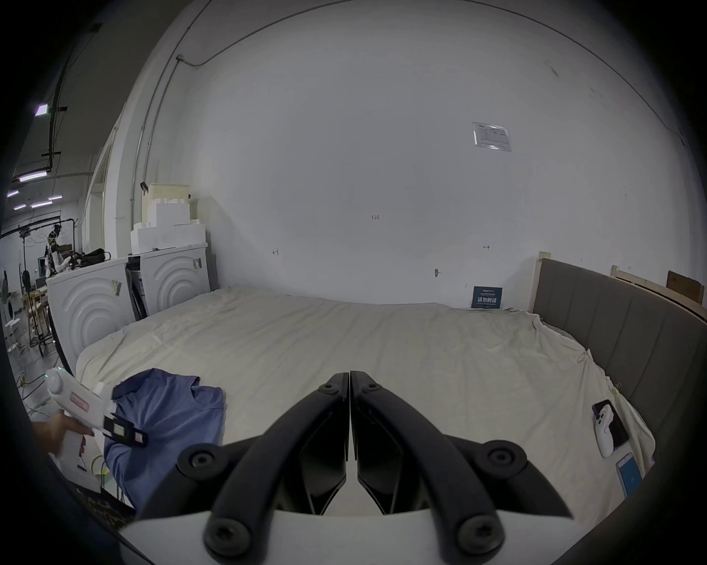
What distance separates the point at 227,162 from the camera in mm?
1236

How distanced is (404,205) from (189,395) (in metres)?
1.17

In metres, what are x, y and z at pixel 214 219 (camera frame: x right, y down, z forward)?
(-1.110, -0.510, 1.374)

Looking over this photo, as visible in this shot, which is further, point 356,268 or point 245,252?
point 245,252

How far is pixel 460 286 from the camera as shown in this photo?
1.04 meters

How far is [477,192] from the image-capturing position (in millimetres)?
901

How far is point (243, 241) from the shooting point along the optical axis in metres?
1.34

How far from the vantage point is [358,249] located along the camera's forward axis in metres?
1.14

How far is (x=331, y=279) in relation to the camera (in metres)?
1.22

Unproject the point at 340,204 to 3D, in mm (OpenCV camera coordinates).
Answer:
(-73, -436, 1108)

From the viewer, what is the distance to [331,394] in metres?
0.08

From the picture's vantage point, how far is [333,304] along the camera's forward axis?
1.08 m

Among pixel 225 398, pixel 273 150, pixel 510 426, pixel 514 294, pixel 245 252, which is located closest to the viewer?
pixel 510 426

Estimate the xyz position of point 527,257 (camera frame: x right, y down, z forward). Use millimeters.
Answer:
(961, -141, 891)

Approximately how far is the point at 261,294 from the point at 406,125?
1.30m

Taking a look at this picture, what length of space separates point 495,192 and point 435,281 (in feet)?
1.94

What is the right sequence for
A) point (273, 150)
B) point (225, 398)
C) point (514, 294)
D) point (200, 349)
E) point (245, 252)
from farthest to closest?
point (245, 252), point (273, 150), point (514, 294), point (200, 349), point (225, 398)

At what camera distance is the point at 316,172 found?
1099 millimetres

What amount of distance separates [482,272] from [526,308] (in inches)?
14.74

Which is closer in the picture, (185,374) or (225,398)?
(225,398)

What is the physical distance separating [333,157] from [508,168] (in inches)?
38.66

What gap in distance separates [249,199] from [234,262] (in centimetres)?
48.4

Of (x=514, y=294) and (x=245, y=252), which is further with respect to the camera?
(x=245, y=252)
